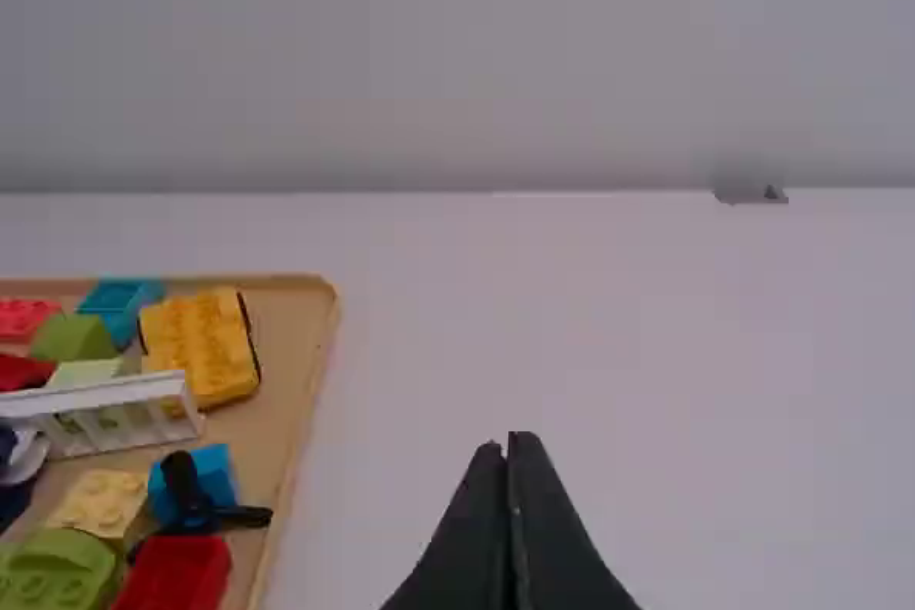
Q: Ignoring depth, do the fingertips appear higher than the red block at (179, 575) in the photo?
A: Yes.
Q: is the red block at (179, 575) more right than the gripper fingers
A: No.
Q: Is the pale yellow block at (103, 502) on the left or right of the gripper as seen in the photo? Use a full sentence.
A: With the gripper as reference, the pale yellow block at (103, 502) sits to the left.
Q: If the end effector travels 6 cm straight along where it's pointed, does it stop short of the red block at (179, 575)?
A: Yes.
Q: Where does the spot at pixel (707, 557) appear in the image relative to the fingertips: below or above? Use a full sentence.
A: The spot at pixel (707, 557) appears below the fingertips in the image.
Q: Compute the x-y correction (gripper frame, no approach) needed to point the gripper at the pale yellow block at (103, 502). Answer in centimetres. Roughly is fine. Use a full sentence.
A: Aligning the claw with the pale yellow block at (103, 502) in the gripper's frame takes 18 cm left and 15 cm down.
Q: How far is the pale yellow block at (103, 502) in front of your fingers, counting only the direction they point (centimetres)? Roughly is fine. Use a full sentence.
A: The along-axis distance from the fingertips to the pale yellow block at (103, 502) works out to 12 cm.
